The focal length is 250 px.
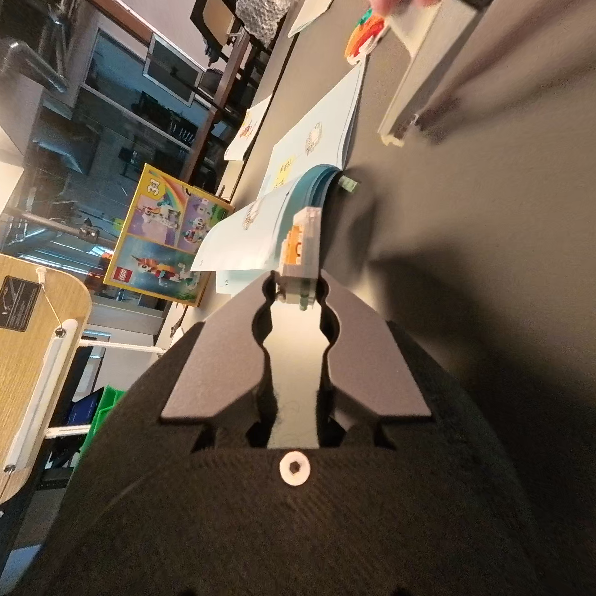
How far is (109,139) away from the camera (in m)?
4.802

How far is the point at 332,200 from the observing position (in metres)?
0.215

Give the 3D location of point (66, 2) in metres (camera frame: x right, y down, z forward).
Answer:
(-3.106, -3.967, 3.351)

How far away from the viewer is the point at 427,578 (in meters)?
0.038

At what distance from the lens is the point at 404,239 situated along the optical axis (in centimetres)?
14.6

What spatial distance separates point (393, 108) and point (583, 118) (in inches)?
2.94

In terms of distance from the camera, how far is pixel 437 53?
10.1cm

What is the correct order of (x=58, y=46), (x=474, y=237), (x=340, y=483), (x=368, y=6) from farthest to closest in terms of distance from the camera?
(x=58, y=46)
(x=368, y=6)
(x=474, y=237)
(x=340, y=483)

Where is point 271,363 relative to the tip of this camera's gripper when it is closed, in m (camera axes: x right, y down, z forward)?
(-0.023, 0.072, 0.065)

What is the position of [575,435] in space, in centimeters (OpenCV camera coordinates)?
(8.5, 4.2, 7.6)

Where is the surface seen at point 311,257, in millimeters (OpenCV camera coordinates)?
(7, -21, 130)

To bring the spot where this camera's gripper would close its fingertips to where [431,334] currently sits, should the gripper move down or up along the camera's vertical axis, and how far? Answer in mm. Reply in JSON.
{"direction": "down", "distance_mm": 33}

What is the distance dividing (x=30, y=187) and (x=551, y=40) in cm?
638.5

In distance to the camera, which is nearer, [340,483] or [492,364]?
[340,483]

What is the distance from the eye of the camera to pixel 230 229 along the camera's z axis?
9.97 inches

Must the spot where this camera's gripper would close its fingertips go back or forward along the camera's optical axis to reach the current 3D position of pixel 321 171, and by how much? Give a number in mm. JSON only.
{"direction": "forward", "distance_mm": 49}

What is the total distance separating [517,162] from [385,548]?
14.8 centimetres

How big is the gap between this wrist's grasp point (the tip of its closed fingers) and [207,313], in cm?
28.8

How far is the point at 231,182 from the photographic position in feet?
1.743

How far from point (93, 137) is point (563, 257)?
262.94 inches

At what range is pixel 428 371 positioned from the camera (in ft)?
0.249

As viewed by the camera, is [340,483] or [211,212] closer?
[340,483]

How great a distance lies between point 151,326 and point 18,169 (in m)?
5.082

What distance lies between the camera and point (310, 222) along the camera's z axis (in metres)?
0.140

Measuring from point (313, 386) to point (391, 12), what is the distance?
19.2 cm

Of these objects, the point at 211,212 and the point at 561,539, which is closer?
the point at 561,539

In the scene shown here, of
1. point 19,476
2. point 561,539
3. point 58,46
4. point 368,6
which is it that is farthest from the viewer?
point 58,46
